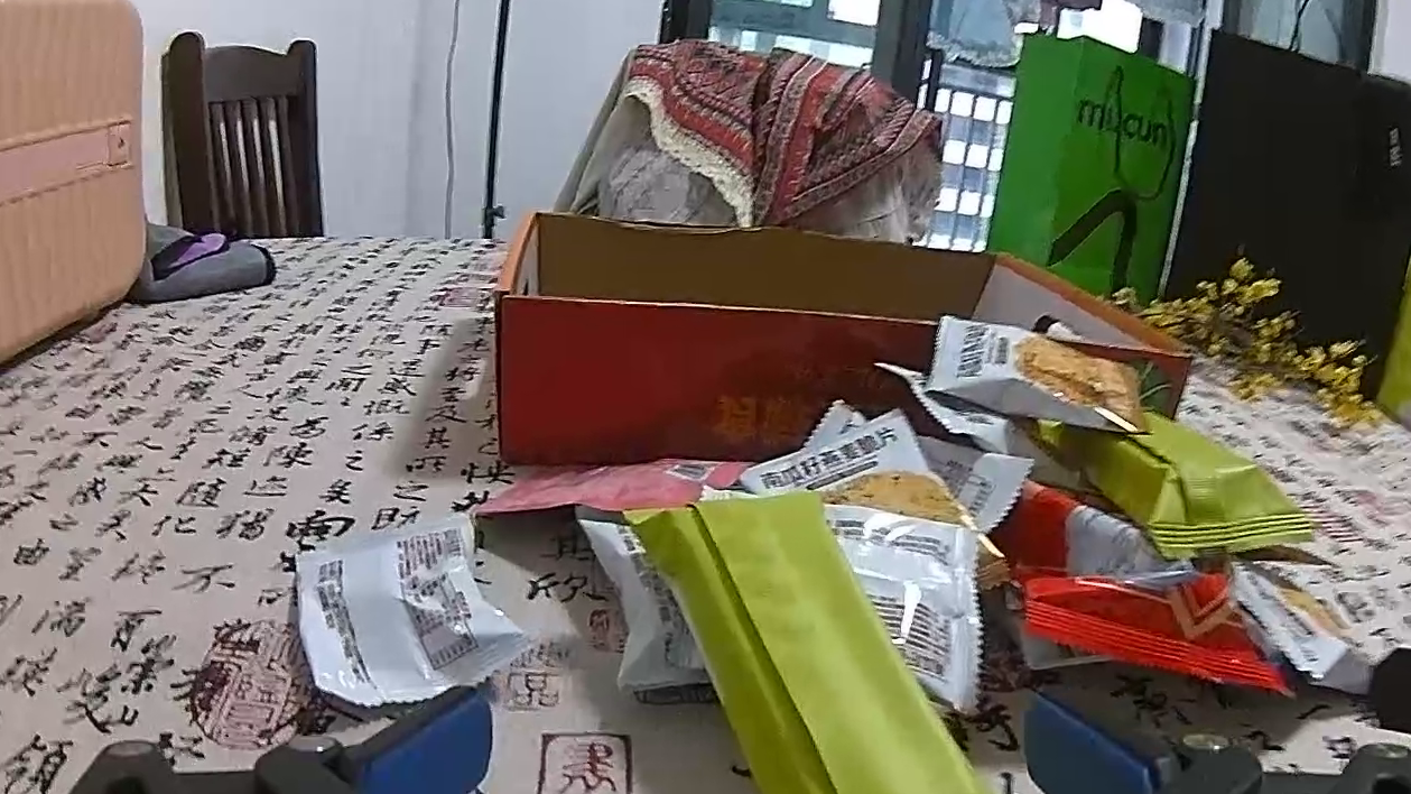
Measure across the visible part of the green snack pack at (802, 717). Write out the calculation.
True span ~ 4.0 cm
Edges: (743, 754), (901, 658)
Apparent span = sqrt((901 - 743)**2 + (754 - 658)**2) = 185 px
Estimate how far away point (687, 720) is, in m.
0.212
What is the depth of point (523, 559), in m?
0.270
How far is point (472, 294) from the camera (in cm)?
56.6
